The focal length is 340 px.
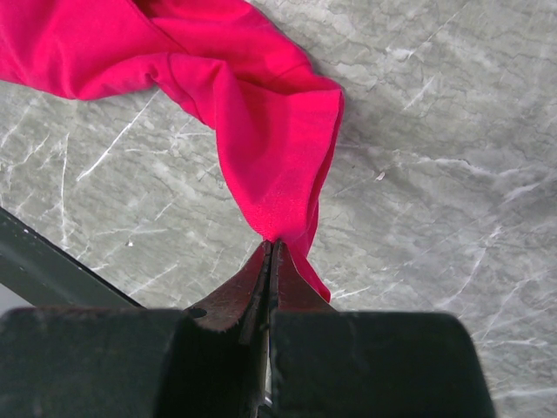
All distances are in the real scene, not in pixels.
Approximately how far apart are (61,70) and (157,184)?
11.9 centimetres

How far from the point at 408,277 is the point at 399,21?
189 millimetres

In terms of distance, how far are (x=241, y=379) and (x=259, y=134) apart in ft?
0.650

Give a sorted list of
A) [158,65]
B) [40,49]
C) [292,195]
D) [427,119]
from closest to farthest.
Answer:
[292,195] < [427,119] < [158,65] < [40,49]

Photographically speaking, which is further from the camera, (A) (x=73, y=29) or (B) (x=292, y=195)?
(A) (x=73, y=29)

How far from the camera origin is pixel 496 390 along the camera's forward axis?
0.298 metres

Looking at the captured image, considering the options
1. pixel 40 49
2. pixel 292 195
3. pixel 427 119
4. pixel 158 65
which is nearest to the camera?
pixel 292 195

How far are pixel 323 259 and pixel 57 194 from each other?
0.290 m

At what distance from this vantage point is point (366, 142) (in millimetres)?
247

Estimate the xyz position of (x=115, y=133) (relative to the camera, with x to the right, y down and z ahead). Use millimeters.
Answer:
(-154, -67, 309)

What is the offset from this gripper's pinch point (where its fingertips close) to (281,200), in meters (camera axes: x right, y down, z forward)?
(0.003, -0.022, 0.043)

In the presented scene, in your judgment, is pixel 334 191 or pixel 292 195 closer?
pixel 292 195

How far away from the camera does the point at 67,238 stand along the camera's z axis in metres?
0.385

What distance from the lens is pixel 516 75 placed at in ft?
0.674

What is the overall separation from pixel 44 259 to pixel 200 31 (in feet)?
1.126

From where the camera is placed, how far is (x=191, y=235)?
0.330 metres

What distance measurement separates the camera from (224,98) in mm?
237

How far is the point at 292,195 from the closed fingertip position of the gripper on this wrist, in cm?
5.4

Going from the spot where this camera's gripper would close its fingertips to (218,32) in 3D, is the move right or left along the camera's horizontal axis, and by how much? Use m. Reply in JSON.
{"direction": "left", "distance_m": 0.040}

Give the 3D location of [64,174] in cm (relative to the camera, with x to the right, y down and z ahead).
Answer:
(-22.6, -3.3, 34.7)

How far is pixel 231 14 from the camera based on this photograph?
232mm

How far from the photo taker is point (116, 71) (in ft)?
0.876

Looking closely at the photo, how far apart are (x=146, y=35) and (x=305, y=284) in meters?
0.237

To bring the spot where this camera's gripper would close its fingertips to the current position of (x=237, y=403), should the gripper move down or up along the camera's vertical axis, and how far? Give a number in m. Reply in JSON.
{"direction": "down", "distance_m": 0.020}

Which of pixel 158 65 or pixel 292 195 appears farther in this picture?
pixel 158 65

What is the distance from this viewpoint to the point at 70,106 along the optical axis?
312mm

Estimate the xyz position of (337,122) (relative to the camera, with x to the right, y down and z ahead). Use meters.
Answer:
(0.035, -0.057, 0.228)
